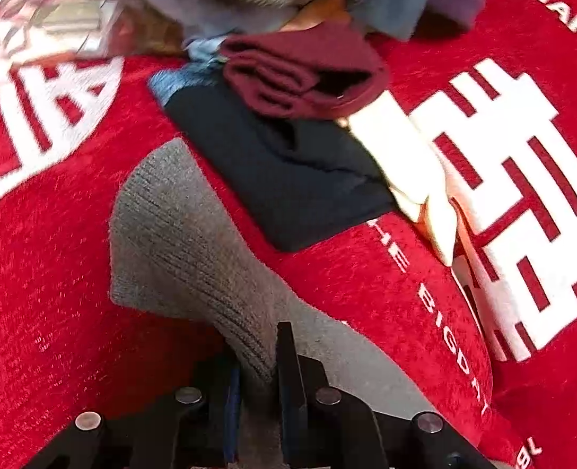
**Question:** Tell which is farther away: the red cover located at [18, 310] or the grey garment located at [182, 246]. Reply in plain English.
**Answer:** The red cover is the more distant one.

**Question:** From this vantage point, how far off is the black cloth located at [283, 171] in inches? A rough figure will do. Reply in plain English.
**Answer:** Approximately 9 inches.

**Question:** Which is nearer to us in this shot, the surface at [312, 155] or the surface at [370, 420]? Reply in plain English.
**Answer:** The surface at [370, 420] is closer to the camera.

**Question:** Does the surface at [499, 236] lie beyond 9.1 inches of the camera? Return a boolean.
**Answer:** True

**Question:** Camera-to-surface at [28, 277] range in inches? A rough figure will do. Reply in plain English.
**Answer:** Close to 5 inches.

